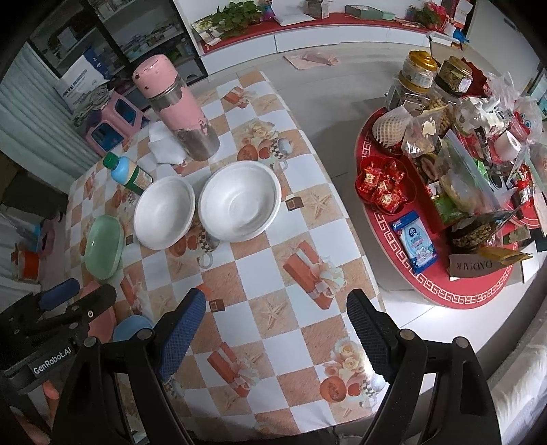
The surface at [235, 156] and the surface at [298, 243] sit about 8 inches from each other.
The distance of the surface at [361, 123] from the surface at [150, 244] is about 45 inches.
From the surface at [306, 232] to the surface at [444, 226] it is 16 inches.
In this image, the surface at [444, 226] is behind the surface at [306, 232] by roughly 4 inches.
